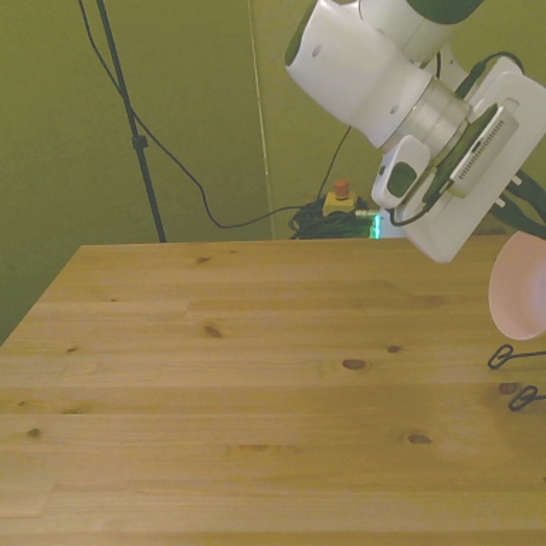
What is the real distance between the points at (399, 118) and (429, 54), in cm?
9.7
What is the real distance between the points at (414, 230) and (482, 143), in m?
0.11
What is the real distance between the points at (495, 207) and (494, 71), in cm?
13.2
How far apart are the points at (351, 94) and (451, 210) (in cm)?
14.9
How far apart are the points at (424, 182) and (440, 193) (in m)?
0.03
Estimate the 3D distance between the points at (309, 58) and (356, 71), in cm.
4.4
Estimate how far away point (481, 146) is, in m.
0.55
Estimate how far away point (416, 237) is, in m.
0.55
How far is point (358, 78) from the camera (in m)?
0.50
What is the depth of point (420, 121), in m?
0.51
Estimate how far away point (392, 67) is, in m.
0.51
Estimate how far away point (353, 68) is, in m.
0.50
